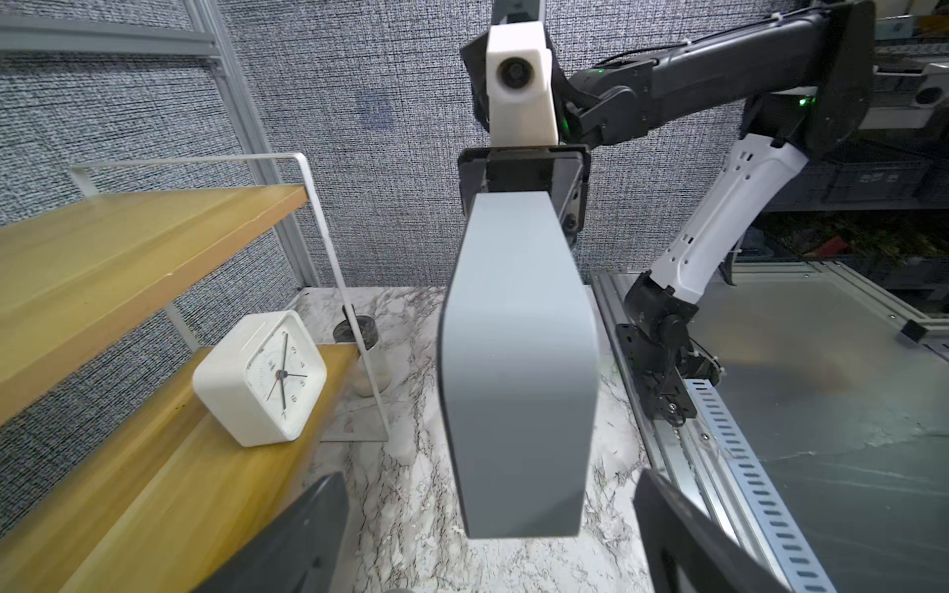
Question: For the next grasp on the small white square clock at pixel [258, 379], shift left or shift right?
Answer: left

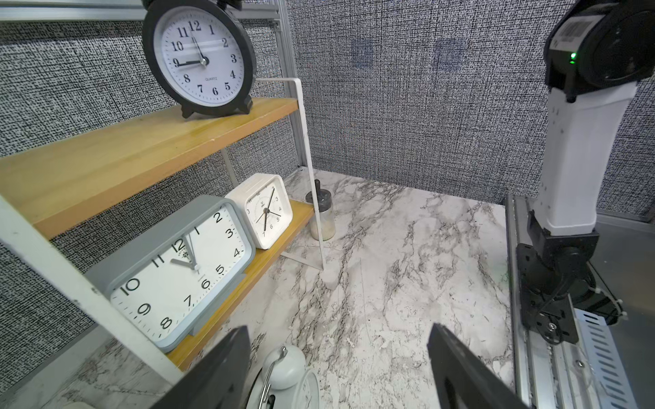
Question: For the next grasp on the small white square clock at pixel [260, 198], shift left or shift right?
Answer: left

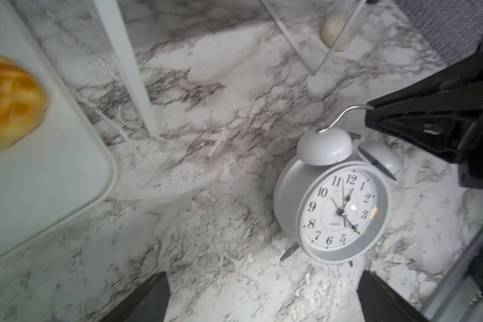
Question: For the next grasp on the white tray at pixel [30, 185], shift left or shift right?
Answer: left

